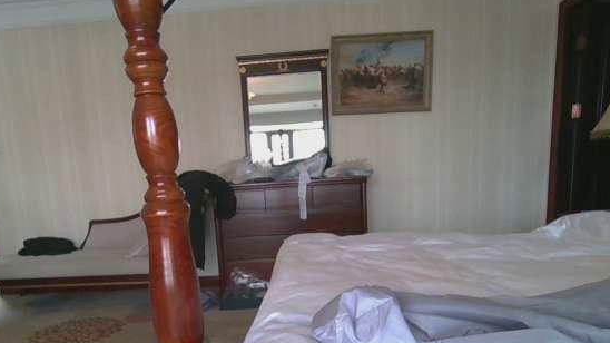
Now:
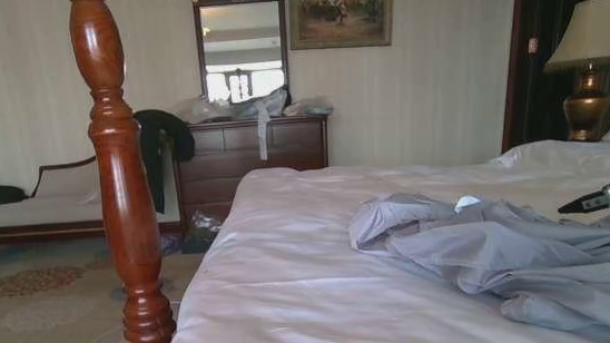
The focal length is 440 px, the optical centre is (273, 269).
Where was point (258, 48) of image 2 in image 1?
[300, 110]
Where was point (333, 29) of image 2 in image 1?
[373, 96]
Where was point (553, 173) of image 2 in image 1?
[608, 248]
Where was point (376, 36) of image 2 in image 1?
[416, 102]
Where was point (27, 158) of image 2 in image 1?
[79, 212]
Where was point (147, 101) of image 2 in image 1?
[193, 162]
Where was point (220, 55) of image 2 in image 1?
[264, 116]
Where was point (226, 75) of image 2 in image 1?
[268, 134]
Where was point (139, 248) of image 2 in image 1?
[183, 325]
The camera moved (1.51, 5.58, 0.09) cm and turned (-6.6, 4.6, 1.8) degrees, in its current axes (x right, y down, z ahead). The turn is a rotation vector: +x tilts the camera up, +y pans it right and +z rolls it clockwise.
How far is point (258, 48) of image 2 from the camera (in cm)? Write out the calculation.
Same point in image 1: (300, 110)
Lens distortion: small
Corrected for the turn = (300, 110) rotated by (6.6, -4.6, -1.8) degrees = (259, 50)
Shift in y = 50 - 48 = 2 px, too small to triangulate
Depth ≈ 347.2 cm
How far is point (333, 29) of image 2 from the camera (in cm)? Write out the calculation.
Same point in image 1: (373, 96)
Lens distortion: small
Corrected for the turn = (373, 96) rotated by (6.6, -4.6, -1.8) degrees = (334, 35)
Shift in y = 35 - 29 = 6 px, too small to triangulate
Depth ≈ 347.5 cm
